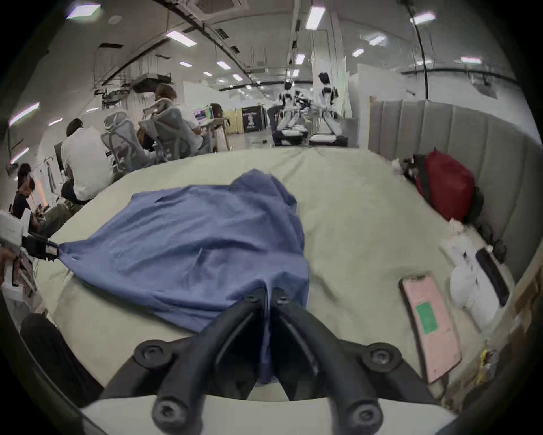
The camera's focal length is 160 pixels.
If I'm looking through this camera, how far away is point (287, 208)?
Approx. 29.0 cm.

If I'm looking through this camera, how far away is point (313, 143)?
Approx. 267.3 cm.

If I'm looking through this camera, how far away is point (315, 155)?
Approx. 75.6 cm.

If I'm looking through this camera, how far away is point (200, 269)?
Approx. 20.4 cm.

